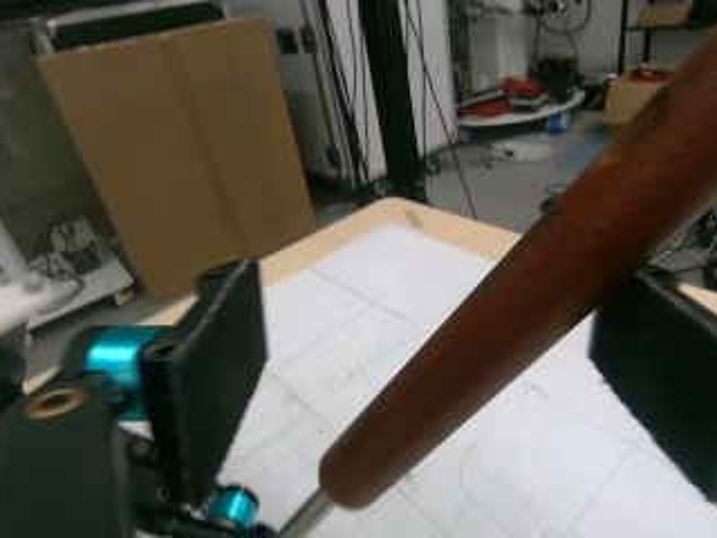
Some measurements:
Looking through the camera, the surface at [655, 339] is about 8.0 centimetres away.
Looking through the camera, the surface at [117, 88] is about 159.2 centimetres away.
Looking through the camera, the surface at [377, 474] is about 11.5 centimetres away.
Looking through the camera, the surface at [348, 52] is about 146.5 centimetres away.
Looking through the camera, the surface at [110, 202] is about 170.7 centimetres away.
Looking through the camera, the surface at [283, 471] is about 34.4 centimetres away.
